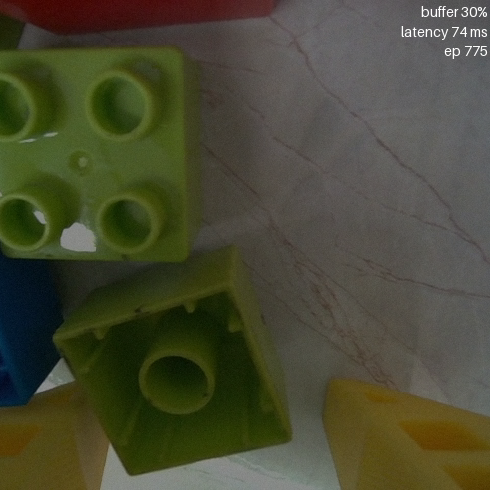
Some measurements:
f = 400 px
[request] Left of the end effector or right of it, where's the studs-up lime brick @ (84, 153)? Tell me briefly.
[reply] Left.
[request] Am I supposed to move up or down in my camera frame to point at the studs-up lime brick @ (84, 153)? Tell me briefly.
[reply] Should be up.
